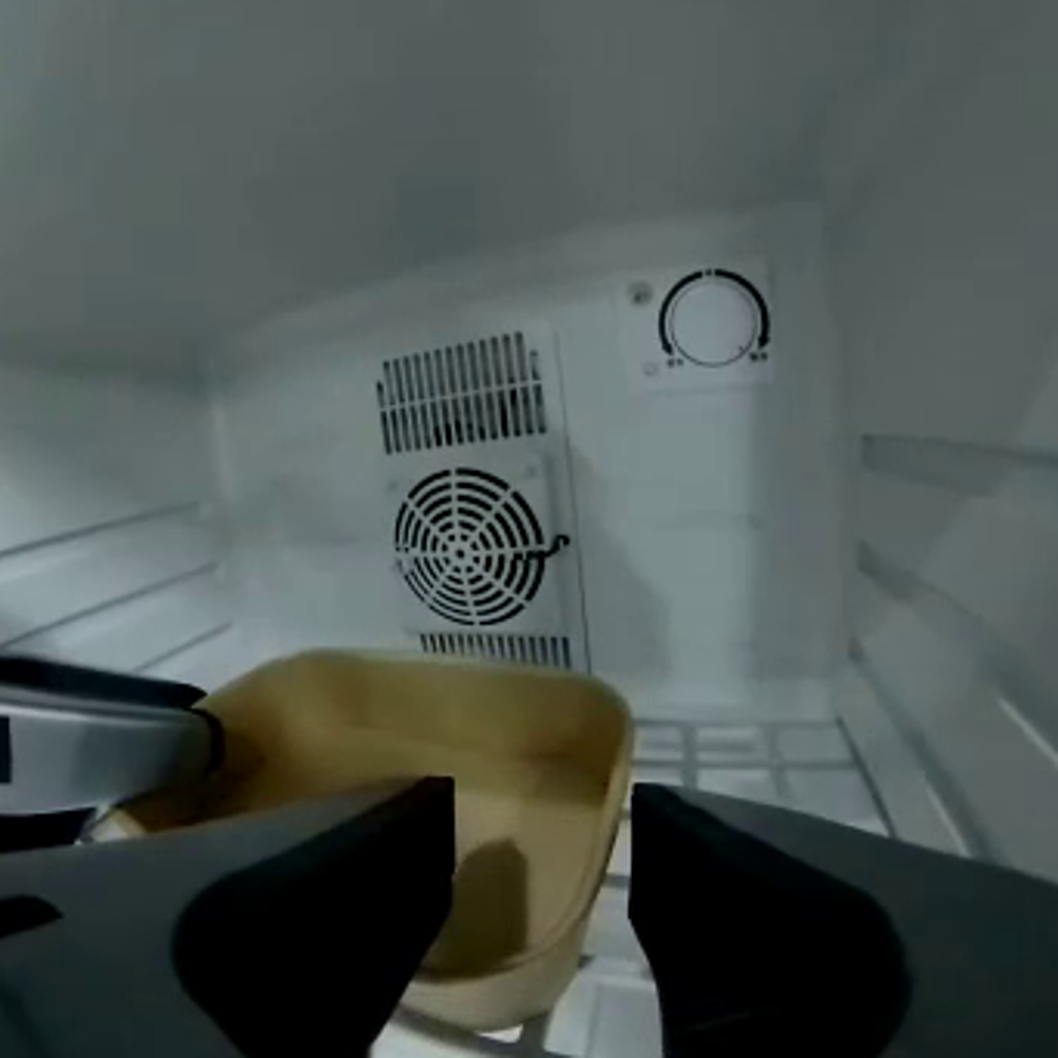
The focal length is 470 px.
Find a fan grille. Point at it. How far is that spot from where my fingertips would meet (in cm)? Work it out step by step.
Where the fingertips would meet: at (504, 780), depth: about 10.7 cm
Fan grille: at (474, 539), depth: about 22.0 cm
Forward = object depth - fingertip depth = 22.0 - 10.7 = 11.3 cm
Right of the fingertips: about -2.1 cm
Down from the fingertips: about -6.3 cm
Total distance = sqrt(forward^2 + right^2 + down^2) = sqrt(11.3^2 + (-2.1)^2 + (-6.3)^2) = 13.1 cm
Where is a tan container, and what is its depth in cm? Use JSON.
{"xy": [471, 774], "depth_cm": 14.8}
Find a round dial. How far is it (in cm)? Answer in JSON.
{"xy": [716, 323], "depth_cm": 17.6}
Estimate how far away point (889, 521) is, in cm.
13.3
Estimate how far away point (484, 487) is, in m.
0.216
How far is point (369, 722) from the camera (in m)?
0.173
